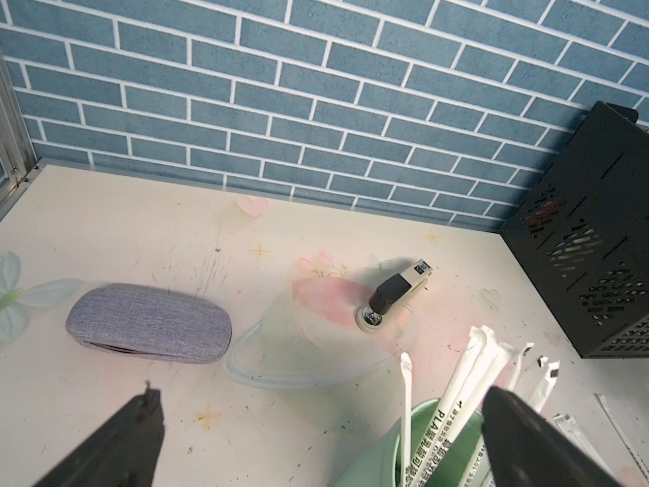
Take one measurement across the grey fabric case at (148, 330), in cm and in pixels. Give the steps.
Physical size ≈ 7.3 cm
Edges: (144, 357), (155, 288)
Size in the image = sqrt((155 - 144)^2 + (357 - 288)^2) = 70 px
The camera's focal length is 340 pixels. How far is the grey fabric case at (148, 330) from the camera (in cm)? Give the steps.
Depth = focal length * physical size / size in the image = 340 * 7.3 / 70 = 35.5 cm
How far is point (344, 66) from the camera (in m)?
0.49
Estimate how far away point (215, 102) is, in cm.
51.3
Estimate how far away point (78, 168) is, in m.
0.56
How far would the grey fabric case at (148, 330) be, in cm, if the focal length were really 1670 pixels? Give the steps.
Depth = focal length * physical size / size in the image = 1670 * 7.3 / 70 = 174.2 cm
